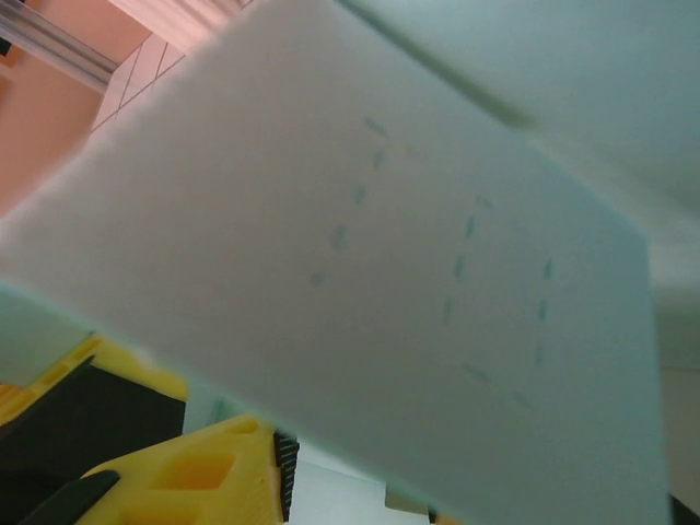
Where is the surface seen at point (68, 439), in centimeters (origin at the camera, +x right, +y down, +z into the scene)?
(-8.2, 5.0, 12.5)

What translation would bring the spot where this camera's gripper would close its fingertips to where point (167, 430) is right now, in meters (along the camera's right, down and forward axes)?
(-0.064, 0.021, 0.053)

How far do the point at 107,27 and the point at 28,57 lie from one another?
0.130m

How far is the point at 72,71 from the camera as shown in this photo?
62.1cm

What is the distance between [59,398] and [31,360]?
0.95 inches

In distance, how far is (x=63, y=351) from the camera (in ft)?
0.471

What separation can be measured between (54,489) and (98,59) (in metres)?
0.691

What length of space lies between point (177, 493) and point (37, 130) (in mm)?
708

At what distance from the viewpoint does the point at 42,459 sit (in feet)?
0.394

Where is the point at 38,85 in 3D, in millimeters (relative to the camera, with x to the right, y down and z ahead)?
(-437, -255, 602)

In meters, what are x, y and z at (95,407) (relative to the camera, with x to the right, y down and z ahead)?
(-0.077, 0.043, 0.130)

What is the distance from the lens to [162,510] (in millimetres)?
58

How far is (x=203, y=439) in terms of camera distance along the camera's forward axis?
7.4 centimetres

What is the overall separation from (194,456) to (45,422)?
3.15 inches

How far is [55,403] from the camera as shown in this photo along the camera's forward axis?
0.123m

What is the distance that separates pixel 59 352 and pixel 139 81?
0.443 m

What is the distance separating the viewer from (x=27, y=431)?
0.387 ft

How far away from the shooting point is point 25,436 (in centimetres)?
11.7

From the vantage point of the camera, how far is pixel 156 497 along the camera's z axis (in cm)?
5.7
